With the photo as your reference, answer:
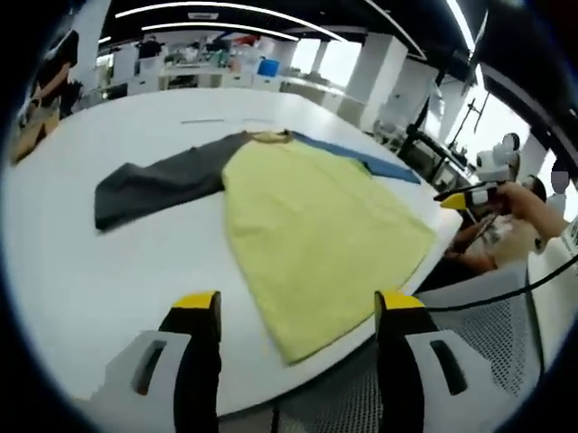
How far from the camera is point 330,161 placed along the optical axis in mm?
423

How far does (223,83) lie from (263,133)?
205.4cm

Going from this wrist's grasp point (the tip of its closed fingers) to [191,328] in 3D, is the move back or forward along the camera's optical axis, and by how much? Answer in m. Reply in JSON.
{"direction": "back", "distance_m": 0.059}

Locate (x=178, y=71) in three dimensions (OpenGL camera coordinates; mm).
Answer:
(-1540, 1829, -1612)

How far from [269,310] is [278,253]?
0.224 ft

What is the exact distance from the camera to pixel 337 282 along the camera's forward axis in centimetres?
20.3

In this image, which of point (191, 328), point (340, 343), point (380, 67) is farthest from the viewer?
point (380, 67)

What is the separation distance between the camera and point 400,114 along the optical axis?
3.832 meters

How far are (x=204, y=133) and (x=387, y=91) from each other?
4.599 m

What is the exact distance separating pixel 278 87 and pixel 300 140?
227.2 centimetres

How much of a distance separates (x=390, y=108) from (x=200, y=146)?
16.678ft

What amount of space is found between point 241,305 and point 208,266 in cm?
5.3

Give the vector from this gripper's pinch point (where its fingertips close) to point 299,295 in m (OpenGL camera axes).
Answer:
(0.005, -0.034, -0.057)

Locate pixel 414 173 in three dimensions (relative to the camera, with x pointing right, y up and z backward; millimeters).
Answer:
(431, 142, -600)

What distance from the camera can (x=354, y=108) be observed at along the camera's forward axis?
3524 millimetres

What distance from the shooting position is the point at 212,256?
18.5cm

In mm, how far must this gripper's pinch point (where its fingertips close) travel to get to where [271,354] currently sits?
76

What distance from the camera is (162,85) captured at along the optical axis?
157.6 centimetres

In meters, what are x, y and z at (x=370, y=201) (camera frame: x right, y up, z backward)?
(0.143, 0.021, -0.351)

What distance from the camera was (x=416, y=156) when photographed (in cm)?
188.5

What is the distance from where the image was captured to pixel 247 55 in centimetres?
177.6

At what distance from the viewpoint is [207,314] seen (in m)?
0.078

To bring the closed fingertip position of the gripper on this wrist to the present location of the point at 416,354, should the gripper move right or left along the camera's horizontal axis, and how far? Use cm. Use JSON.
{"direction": "right", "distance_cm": 4.8}

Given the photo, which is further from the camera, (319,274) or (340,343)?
(319,274)

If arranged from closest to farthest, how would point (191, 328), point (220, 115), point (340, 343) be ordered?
point (191, 328), point (340, 343), point (220, 115)

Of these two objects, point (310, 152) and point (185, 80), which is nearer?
point (310, 152)
